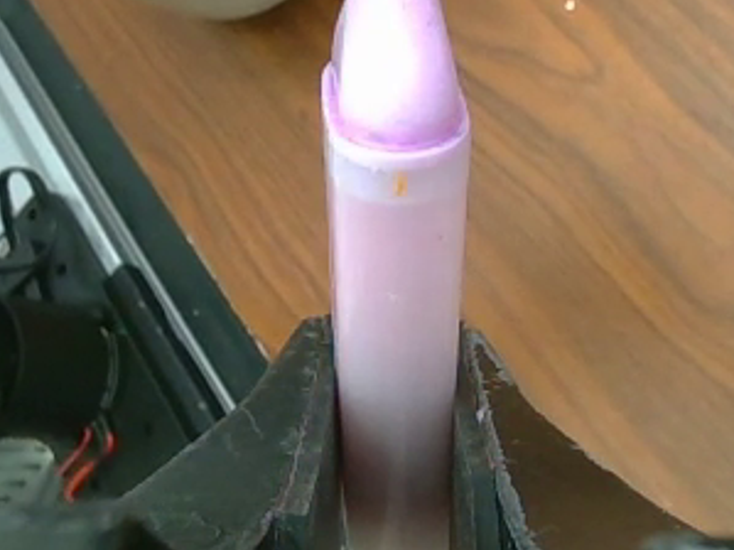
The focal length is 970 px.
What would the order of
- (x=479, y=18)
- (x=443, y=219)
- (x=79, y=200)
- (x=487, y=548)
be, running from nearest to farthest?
(x=487, y=548) → (x=443, y=219) → (x=479, y=18) → (x=79, y=200)

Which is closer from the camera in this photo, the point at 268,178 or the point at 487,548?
the point at 487,548

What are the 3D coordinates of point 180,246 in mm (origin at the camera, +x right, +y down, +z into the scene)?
(-88, -14, 460)

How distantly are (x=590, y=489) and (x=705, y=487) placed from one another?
25.3cm

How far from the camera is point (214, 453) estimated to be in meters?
0.095

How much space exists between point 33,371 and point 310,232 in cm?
12.9

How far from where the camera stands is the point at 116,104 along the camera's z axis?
0.499 m

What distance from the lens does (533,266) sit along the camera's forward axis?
36.1 cm

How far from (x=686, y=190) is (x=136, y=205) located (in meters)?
0.269

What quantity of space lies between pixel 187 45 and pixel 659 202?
0.253 meters

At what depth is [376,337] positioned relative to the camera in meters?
0.106

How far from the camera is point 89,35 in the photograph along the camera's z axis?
51.9 centimetres

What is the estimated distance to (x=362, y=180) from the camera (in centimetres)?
9.3

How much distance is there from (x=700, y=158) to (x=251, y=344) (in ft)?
0.674

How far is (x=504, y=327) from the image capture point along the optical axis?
1.193ft

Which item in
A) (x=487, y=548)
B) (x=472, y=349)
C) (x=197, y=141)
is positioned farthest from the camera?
(x=197, y=141)

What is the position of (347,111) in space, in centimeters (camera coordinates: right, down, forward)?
(-0.2, -1.5, 9.1)

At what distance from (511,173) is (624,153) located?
0.045 m

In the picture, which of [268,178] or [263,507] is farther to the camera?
[268,178]

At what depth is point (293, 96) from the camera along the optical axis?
43.6cm

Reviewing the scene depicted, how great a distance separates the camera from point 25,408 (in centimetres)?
40.9

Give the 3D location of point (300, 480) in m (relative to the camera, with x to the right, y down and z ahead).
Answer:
(-0.006, 0.019, 0.089)

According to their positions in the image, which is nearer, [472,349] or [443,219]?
[443,219]
